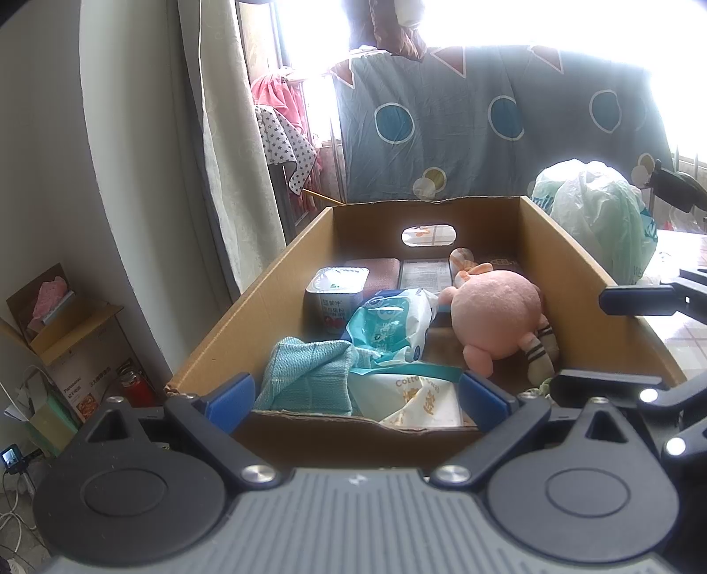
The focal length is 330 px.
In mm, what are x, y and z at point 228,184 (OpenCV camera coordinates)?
(-331, -309, 769)

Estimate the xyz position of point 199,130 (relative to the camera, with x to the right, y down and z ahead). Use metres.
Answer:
(-0.358, -0.396, 0.613)

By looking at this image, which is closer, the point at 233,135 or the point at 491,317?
the point at 491,317

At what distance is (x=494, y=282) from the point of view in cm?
29.1

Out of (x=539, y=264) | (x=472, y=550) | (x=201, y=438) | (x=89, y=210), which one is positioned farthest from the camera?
(x=89, y=210)

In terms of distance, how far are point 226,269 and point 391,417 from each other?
0.655m

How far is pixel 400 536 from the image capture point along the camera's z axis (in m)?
0.045

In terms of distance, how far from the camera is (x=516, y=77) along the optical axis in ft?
3.632

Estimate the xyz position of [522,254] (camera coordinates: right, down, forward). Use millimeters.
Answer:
(227, -67, 409)

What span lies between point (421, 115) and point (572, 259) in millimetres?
1421

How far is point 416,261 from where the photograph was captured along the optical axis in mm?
481

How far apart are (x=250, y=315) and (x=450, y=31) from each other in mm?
1635

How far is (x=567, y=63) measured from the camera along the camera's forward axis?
0.962m

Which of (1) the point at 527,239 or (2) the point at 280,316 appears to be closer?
(2) the point at 280,316

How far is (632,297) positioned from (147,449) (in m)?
0.228

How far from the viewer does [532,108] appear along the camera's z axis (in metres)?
1.157

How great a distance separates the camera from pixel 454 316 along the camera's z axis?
0.999 ft

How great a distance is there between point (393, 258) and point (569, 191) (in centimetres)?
26.0

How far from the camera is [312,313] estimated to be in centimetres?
36.6

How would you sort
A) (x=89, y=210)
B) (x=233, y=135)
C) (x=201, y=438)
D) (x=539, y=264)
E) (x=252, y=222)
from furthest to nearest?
(x=252, y=222) > (x=233, y=135) > (x=89, y=210) > (x=539, y=264) > (x=201, y=438)

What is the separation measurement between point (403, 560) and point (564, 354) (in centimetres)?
28.8

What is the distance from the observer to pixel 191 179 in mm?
687

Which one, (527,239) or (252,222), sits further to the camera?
(252,222)
